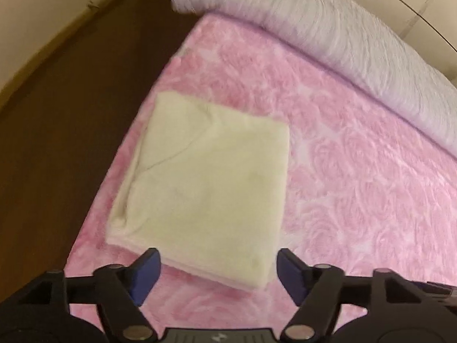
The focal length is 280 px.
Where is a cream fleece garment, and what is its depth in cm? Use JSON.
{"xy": [210, 187], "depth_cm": 34.7}
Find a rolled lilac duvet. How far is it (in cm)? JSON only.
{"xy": [336, 24], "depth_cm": 67.8}
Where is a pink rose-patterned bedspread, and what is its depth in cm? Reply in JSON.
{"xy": [373, 180], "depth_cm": 56.8}
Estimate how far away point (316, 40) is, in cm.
67.8
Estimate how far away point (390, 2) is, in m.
1.429
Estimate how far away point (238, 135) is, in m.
0.421
